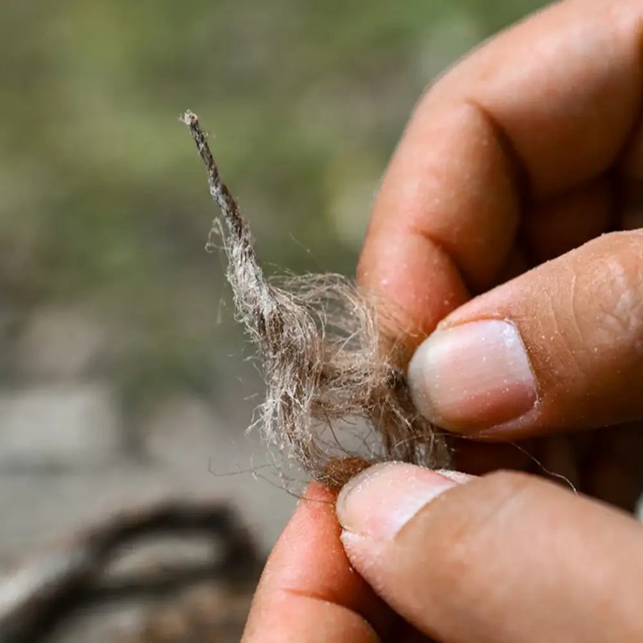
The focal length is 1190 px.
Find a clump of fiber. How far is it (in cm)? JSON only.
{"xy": [317, 358], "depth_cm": 13.7}
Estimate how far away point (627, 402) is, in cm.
13.1
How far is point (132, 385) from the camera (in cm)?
20.2
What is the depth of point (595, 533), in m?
0.110
